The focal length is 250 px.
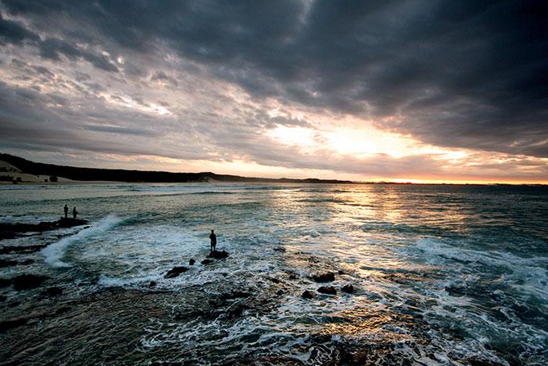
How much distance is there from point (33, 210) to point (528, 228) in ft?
194

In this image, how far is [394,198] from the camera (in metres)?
67.9

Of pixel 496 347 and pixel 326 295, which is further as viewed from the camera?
pixel 326 295

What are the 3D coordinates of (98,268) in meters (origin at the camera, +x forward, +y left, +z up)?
(12.64, 8.70, -4.25)

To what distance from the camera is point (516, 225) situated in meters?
25.7

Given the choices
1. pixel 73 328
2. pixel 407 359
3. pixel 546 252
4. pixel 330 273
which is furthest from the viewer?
pixel 546 252

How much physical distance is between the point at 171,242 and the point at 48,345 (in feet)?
38.3

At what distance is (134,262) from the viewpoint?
13.7 m

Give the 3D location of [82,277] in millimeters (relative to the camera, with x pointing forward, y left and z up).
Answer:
(11394, 8553, -4259)

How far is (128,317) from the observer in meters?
7.99

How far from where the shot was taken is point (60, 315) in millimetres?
8099

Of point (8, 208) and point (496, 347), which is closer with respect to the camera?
point (496, 347)

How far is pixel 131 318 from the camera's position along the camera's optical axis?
789 cm

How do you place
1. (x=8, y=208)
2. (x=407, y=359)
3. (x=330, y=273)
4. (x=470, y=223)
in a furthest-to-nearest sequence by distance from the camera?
(x=8, y=208), (x=470, y=223), (x=330, y=273), (x=407, y=359)

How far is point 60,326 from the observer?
747 centimetres

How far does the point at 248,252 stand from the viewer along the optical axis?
1565 centimetres

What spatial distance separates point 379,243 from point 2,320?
18916 mm

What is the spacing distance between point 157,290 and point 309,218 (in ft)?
72.0

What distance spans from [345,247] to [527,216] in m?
33.2

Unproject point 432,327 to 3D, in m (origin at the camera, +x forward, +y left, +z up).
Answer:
(7.58, -4.81, -4.38)

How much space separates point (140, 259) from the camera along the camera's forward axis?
14333mm

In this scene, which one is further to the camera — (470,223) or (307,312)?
(470,223)

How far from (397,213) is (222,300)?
3326cm
